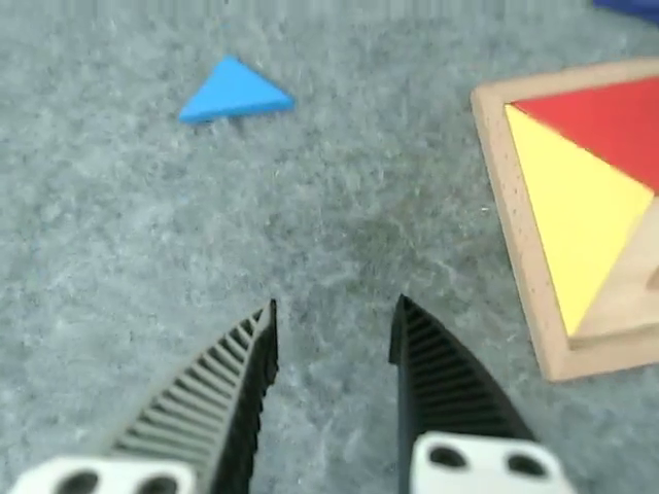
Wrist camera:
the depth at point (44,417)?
172 millimeters
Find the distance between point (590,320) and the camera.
169 millimeters
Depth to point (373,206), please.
184 millimeters
